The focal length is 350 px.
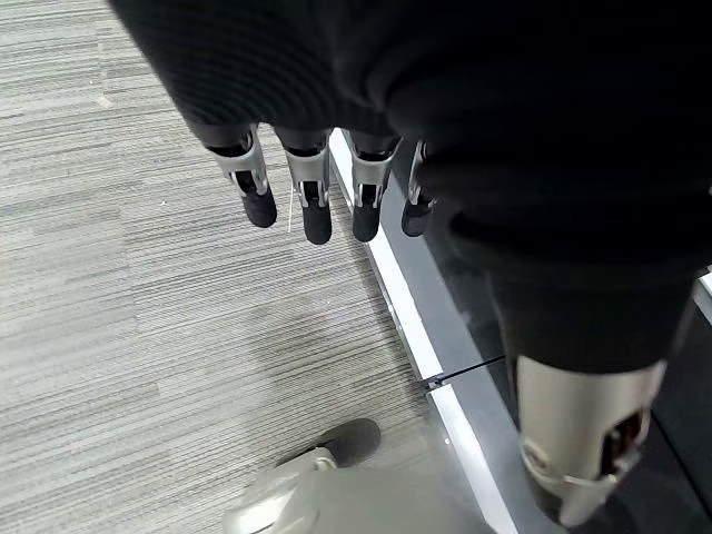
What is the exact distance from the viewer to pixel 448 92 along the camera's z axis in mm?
50

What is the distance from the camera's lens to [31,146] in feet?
2.102

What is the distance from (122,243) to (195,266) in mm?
128

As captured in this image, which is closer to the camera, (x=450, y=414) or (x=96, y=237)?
(x=450, y=414)

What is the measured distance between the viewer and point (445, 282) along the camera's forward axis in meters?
0.536

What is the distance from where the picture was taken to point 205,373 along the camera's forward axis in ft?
1.826

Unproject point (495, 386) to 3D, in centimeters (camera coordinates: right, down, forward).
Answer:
(18.3, 13.8, 48.3)

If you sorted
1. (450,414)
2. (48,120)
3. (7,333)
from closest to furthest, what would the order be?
(450,414) < (7,333) < (48,120)

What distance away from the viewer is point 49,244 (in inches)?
22.97

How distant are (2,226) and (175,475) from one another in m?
0.506

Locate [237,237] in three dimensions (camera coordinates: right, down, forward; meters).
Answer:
(-0.233, -0.092, 0.644)

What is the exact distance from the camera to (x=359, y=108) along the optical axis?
7.3 centimetres

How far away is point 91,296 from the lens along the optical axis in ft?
1.862

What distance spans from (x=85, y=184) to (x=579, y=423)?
812 mm

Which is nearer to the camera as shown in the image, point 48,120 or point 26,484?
point 26,484

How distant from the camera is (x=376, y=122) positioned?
78mm

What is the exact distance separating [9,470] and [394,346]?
1.922ft

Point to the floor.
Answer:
(135, 335)
